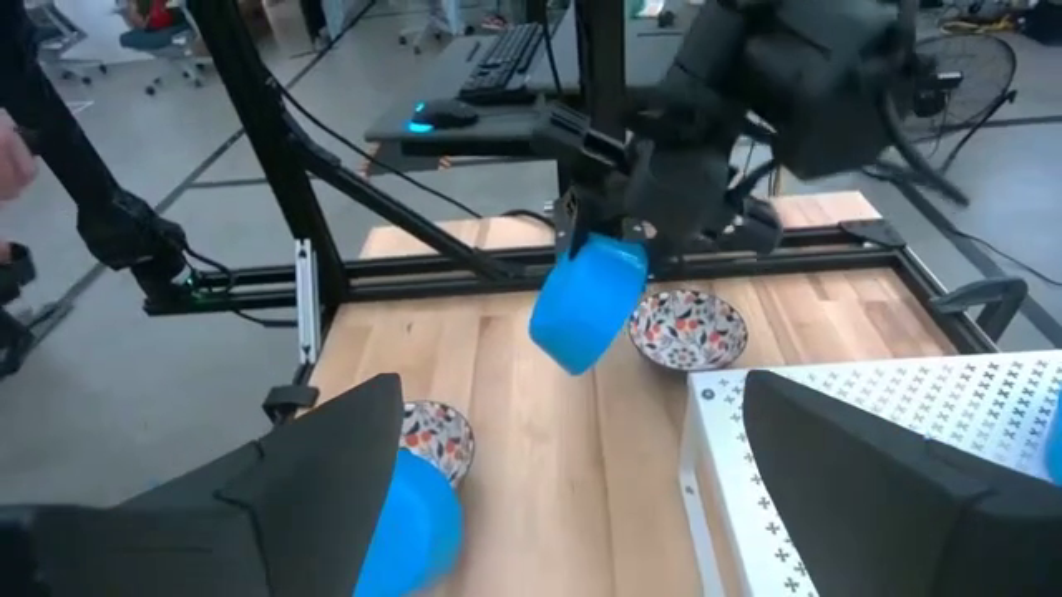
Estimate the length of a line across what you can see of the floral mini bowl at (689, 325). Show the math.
Real size ≈ 9.5 cm
Opposite edges: (687, 289), (687, 372)
Size in the image = 372 − 289 = 83 px
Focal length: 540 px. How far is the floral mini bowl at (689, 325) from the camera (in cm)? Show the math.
Depth = focal length × real size / size in the image = 540 × 9.5 / 83 = 61.8 cm
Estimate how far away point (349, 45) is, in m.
4.885
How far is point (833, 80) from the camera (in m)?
0.242
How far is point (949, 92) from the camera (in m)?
2.219
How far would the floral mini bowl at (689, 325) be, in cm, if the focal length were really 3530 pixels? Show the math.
Depth = focal length × real size / size in the image = 3530 × 9.5 / 83 = 404.0 cm
